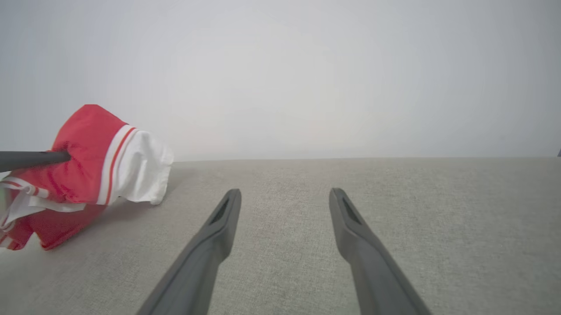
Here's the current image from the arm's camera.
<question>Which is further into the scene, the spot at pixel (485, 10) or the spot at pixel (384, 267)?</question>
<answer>spot at pixel (485, 10)</answer>
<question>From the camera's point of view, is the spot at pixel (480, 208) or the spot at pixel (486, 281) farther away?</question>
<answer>spot at pixel (480, 208)</answer>
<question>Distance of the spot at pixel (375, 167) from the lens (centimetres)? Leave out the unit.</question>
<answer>30.4</answer>
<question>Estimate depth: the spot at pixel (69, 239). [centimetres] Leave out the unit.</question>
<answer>33.5</answer>
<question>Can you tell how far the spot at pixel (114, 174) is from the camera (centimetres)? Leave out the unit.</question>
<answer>29.6</answer>
